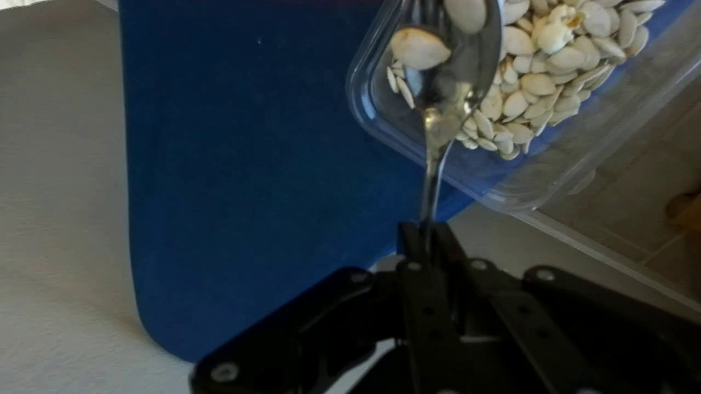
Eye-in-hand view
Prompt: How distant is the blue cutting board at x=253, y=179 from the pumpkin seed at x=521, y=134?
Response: About 21.9 centimeters

